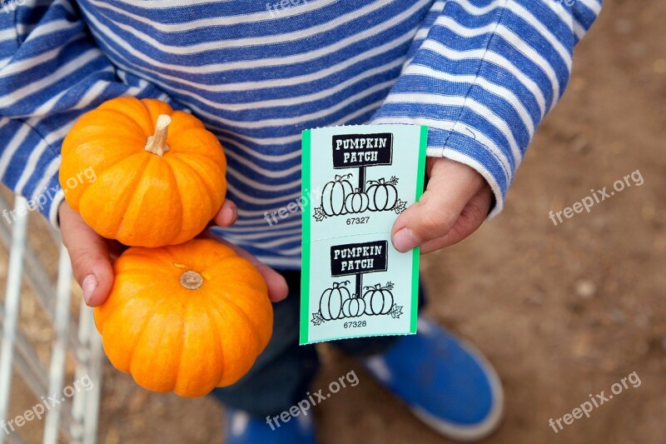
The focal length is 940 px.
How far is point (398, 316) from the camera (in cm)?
45.7
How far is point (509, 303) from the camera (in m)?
0.783
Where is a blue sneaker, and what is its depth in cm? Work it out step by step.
Location: (442, 382)
Edges: (392, 347), (499, 422)
Size in pixels = sqrt((499 - 392)**2 + (422 - 347)**2) = 131 px
Actual size ~ 10.0 cm
Distance from the camera = focal length * actual size / size in pixels = 940 * 10.0 / 131 = 71.8 cm
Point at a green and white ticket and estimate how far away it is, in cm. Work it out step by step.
Location: (358, 230)
Edges: (351, 336), (366, 125)
Size in pixels = sqrt((366 - 351)**2 + (336 - 125)**2) = 212 px
Actual size ~ 9.9 cm
Distance from the camera = focal length * actual size / size in pixels = 940 * 9.9 / 212 = 43.9 cm
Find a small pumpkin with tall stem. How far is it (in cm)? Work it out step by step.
Location: (143, 172)
Edges: (63, 144), (223, 199)
Size in pixels = sqrt((223 - 63)**2 + (199 - 144)**2) = 169 px
Actual size ~ 7.7 cm
Distance from the camera = focal length * actual size / size in pixels = 940 * 7.7 / 169 = 42.8 cm
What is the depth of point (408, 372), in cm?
72.6
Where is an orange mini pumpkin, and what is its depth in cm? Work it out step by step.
Location: (185, 317)
Edges: (95, 322), (271, 312)
Size in pixels = sqrt((271 - 95)**2 + (322 - 312)**2) = 176 px
Actual size ~ 8.2 cm
Distance from the camera = focal length * actual size / size in pixels = 940 * 8.2 / 176 = 43.8 cm
